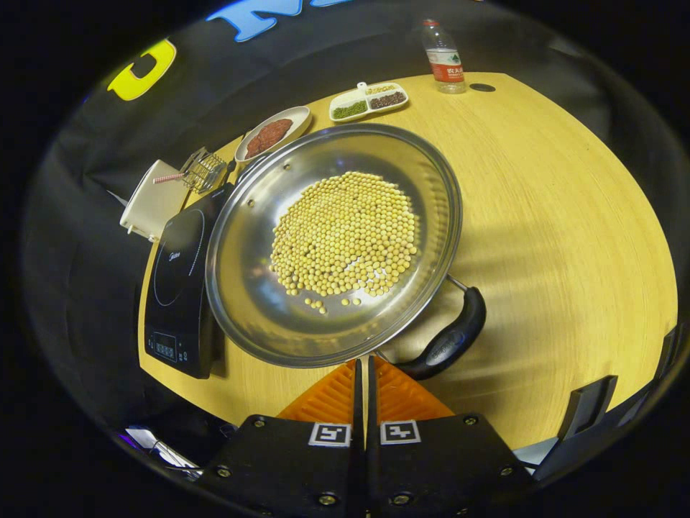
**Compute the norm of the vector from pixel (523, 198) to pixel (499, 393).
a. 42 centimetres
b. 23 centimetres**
b. 23 centimetres

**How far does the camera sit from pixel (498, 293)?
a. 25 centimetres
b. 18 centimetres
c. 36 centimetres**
b. 18 centimetres

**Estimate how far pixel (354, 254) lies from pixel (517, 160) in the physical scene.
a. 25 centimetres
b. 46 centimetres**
a. 25 centimetres

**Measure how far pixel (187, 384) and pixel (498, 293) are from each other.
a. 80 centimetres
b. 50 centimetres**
b. 50 centimetres

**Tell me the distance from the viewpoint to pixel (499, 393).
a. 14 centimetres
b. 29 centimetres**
a. 14 centimetres

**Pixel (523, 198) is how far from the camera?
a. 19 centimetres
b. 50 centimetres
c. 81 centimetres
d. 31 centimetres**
a. 19 centimetres

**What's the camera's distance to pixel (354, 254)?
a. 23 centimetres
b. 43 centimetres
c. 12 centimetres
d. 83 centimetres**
a. 23 centimetres

